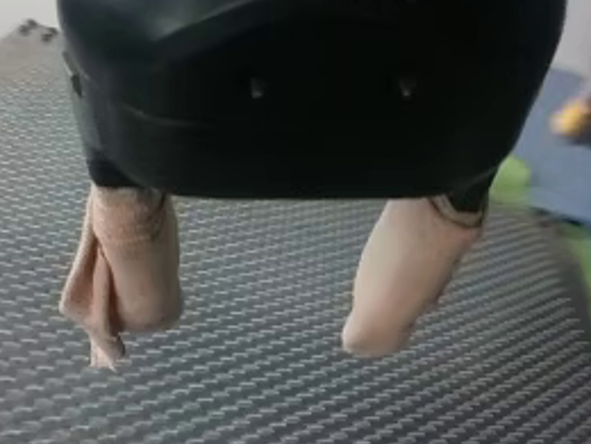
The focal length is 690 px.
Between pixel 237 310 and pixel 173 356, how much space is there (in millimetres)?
92

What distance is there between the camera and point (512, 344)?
0.74 m

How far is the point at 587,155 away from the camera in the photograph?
1212 mm

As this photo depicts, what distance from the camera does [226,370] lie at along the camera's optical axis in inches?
21.70

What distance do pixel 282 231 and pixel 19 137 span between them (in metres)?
0.29

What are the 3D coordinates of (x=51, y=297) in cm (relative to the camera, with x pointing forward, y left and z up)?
(54.0, 19.7, -6.0)

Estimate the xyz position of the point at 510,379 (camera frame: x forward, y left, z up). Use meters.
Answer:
(0.691, -0.209, -0.154)

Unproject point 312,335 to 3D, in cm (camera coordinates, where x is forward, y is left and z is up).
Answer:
(62.9, -1.6, -10.4)

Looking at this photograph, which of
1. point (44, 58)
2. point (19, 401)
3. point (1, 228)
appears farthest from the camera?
point (44, 58)

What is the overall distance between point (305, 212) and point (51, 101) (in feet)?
1.06

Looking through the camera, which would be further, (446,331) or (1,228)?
(446,331)

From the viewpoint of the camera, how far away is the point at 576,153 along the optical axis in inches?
47.53

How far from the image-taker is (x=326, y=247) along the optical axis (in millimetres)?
761

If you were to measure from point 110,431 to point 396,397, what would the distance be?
260 mm

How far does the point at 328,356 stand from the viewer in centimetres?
61.3

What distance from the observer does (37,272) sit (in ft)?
1.82

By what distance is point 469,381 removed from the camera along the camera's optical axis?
0.66m

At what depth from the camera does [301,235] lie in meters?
0.76

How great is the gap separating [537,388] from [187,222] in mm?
384

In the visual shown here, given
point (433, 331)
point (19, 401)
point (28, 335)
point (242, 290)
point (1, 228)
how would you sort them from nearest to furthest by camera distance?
1. point (19, 401)
2. point (28, 335)
3. point (1, 228)
4. point (242, 290)
5. point (433, 331)

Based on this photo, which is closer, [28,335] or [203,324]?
[28,335]

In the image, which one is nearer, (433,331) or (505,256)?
(433,331)

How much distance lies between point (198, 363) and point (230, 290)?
4.14 inches
